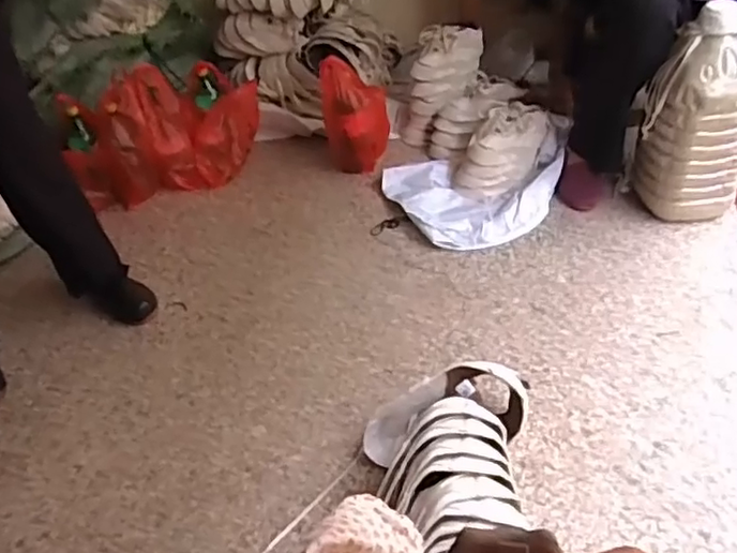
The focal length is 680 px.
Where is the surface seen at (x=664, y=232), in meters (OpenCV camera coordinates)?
(0.595, -0.089, 1.361)

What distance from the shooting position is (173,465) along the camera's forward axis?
3.399 ft

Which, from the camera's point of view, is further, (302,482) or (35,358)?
(35,358)

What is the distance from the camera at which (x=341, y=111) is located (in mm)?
1578

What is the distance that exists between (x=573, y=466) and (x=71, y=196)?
0.979m

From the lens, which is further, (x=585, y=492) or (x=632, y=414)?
(x=632, y=414)

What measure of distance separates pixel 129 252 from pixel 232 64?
71.3 centimetres

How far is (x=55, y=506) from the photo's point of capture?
99.5 centimetres

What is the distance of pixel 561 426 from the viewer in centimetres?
101.5

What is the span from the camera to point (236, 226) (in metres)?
1.534

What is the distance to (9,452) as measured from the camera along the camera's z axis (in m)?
1.082

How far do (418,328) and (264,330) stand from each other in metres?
0.282

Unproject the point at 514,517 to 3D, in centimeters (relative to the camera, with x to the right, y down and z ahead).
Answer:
(17.3, 28.5, 80.5)

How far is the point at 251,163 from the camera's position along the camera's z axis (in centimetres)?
174.4

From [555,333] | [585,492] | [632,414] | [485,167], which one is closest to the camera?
[585,492]

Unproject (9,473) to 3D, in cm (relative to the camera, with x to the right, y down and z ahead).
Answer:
(-55.4, 30.3, 105.1)

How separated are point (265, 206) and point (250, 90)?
297mm

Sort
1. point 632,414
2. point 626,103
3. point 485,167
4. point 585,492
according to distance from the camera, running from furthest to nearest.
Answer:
1. point 485,167
2. point 626,103
3. point 632,414
4. point 585,492

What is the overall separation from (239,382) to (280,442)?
0.513ft

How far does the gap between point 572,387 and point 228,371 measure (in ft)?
1.886

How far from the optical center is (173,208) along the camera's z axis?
5.375 feet

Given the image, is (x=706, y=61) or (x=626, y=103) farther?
(x=626, y=103)

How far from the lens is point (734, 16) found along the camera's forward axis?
121.2cm
